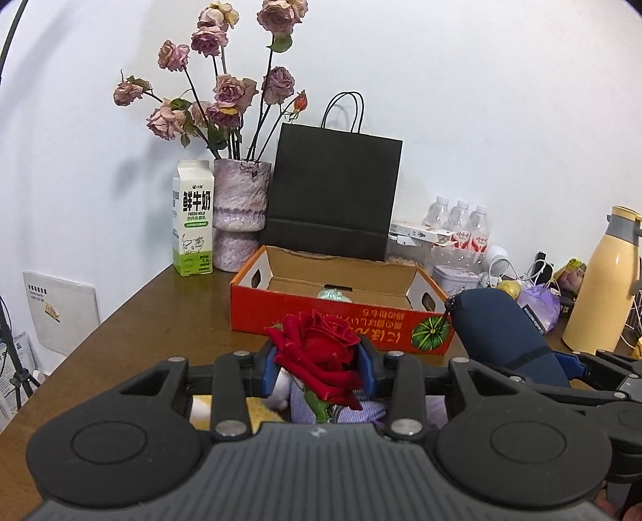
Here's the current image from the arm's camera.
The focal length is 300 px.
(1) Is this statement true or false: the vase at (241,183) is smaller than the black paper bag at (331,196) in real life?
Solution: true
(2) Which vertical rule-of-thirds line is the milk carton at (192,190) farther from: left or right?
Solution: right
